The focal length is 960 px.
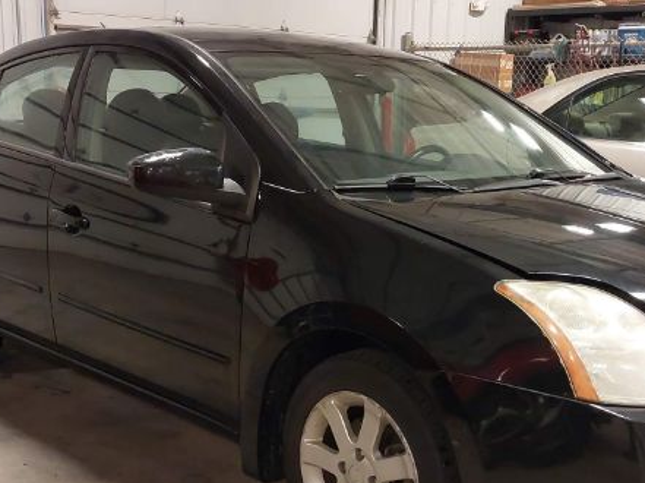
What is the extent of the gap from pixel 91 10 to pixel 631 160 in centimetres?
496

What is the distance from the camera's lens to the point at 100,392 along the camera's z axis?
391cm

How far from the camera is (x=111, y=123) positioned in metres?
3.07

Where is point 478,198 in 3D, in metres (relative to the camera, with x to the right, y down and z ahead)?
(0.42, -0.11, 2.54)

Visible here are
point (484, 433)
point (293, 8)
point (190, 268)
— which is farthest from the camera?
point (293, 8)

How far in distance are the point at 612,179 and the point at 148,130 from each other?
1454mm

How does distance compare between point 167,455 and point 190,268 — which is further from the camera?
point 167,455

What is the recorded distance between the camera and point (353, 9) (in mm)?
10216

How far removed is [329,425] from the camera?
7.65 ft

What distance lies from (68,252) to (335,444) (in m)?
1.22

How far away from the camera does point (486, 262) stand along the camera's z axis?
2082 mm

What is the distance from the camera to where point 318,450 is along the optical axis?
2358 millimetres

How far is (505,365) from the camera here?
195 centimetres

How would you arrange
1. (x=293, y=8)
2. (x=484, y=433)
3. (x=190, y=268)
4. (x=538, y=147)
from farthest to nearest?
1. (x=293, y=8)
2. (x=538, y=147)
3. (x=190, y=268)
4. (x=484, y=433)

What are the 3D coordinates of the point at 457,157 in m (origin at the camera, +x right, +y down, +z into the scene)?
(0.41, -0.25, 2.89)

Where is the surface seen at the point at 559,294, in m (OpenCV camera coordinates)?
(0.50, 0.11, 2.01)

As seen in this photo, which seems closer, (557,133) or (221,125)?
(221,125)

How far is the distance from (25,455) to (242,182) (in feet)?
4.47

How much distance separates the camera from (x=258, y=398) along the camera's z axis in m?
2.47

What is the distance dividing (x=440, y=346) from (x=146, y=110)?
1.39 m

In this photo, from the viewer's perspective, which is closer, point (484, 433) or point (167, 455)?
point (484, 433)

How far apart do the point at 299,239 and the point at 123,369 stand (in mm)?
917

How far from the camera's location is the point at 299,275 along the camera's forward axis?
2.35 meters
